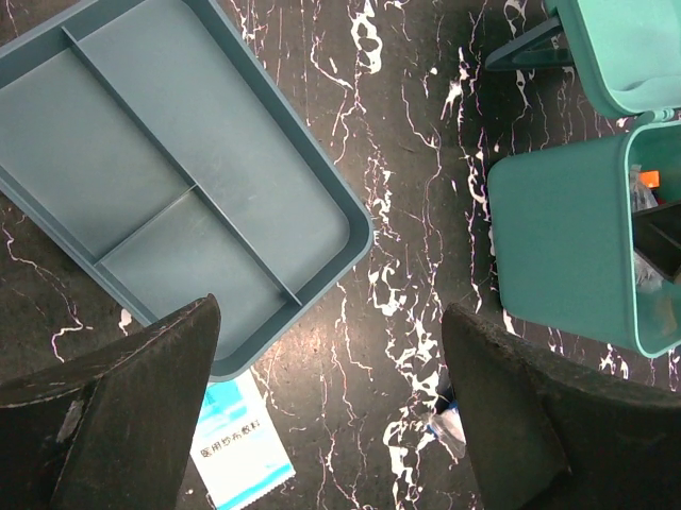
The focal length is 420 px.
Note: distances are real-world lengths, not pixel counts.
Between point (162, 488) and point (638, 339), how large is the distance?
331 millimetres

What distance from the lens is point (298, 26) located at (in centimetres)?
29.2

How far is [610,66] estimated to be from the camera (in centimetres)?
29.5

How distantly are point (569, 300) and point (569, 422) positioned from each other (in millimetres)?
283

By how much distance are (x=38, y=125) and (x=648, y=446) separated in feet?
0.956

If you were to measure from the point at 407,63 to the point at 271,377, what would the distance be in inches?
10.41

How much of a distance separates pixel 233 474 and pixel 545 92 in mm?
425

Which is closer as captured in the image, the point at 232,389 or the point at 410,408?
the point at 232,389

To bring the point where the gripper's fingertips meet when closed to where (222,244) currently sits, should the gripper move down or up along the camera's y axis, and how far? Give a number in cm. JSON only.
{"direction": "up", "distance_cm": 2.8}

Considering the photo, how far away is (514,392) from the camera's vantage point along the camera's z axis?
8.9 centimetres

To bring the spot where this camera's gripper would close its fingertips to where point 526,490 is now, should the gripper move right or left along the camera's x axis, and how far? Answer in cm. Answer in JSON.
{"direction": "right", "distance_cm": 4.1}

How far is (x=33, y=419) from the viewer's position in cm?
6.0

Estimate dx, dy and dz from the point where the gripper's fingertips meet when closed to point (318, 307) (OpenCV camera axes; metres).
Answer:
(-0.009, 0.018, 0.165)

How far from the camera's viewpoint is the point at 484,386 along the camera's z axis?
10.7 cm

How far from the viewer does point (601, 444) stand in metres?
0.060

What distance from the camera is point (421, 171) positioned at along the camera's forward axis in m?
0.342

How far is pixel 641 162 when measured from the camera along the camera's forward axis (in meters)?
0.437

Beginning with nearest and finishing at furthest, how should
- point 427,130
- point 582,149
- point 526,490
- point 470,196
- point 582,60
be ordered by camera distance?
point 526,490
point 582,60
point 582,149
point 427,130
point 470,196

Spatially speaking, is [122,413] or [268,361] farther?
[268,361]

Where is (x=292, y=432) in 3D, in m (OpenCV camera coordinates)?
(-0.031, 0.132, 0.313)

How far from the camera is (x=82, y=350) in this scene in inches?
9.93

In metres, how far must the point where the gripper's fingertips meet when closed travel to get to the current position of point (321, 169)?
0.160

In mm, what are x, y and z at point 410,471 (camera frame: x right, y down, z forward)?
(67, 186, 361)

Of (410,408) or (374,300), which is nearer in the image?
(374,300)

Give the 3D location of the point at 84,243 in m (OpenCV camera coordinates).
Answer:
(-0.148, -0.008, 0.247)

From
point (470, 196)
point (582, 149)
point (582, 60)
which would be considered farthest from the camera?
point (470, 196)

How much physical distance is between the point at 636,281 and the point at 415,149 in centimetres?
23.7
